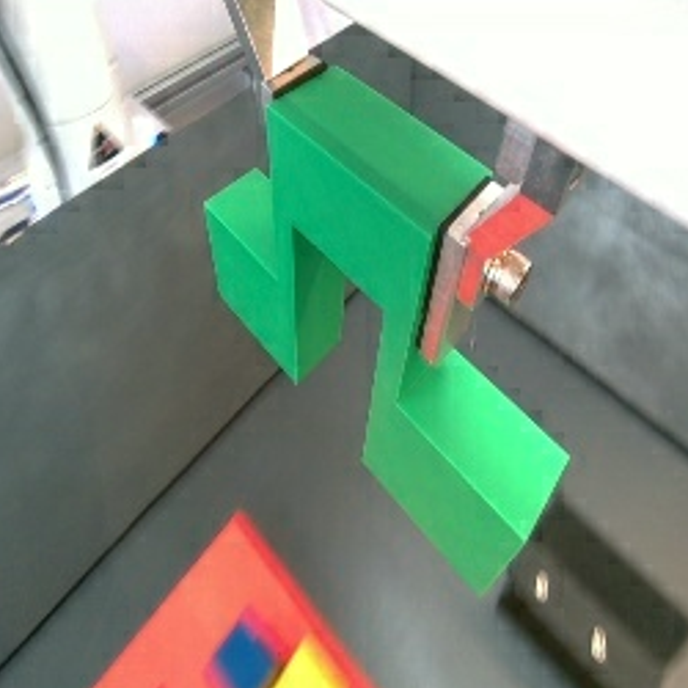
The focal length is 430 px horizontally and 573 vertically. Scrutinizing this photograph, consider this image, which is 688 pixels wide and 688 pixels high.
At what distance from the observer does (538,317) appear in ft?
1.666

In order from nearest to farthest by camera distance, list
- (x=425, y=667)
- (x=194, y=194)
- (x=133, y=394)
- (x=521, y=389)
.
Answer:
(x=425, y=667)
(x=133, y=394)
(x=194, y=194)
(x=521, y=389)

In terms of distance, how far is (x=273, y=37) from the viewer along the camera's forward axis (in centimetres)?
13.6

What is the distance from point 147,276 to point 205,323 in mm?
63

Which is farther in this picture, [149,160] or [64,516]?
[149,160]

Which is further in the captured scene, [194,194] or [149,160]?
[194,194]

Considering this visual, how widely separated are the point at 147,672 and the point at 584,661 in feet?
1.020

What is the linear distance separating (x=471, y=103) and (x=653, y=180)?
0.505 metres

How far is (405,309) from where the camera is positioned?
0.130 meters

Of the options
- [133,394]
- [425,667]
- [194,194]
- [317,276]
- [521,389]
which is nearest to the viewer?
[317,276]

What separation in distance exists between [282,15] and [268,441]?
346mm

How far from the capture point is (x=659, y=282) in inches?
17.81

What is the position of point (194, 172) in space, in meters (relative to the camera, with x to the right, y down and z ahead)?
(-0.146, -0.126, 0.416)

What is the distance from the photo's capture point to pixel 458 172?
125mm

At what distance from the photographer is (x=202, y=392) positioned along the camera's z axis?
1.396 feet

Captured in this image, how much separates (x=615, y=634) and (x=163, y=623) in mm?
361

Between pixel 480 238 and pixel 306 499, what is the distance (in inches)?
13.37

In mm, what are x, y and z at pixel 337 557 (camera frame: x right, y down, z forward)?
(-6, 145, 388)

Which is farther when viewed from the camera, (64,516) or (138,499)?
(138,499)

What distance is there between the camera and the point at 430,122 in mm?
566

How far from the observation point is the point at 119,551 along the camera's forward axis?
0.383 meters

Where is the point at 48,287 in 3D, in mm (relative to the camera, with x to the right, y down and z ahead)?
(-244, -35, 348)

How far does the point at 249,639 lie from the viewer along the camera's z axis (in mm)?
256
